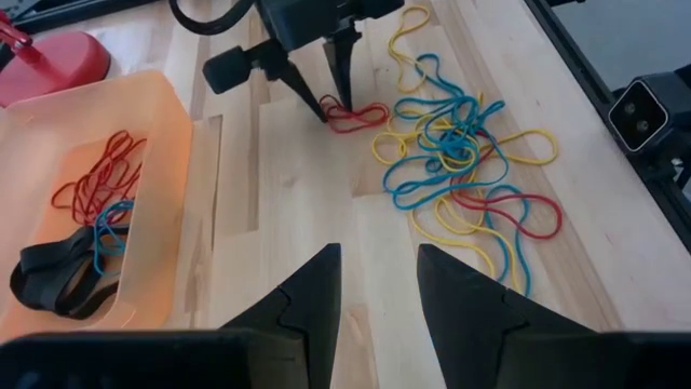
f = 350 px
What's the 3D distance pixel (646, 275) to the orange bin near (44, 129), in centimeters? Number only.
58.3

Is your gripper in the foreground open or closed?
It is open.

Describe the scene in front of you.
A wooden tabletop holds a tangled pile of blue, yellow and red bands, and another gripper at the top is touching a small red bundle. On the left is a translucent orange bin containing red, blue and black bands. Two dark gripper fingers are in the foreground, and a small camera-like device is at the right edge.

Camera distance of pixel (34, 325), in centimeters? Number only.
30.5

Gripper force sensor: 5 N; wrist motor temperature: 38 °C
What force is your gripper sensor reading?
5 N

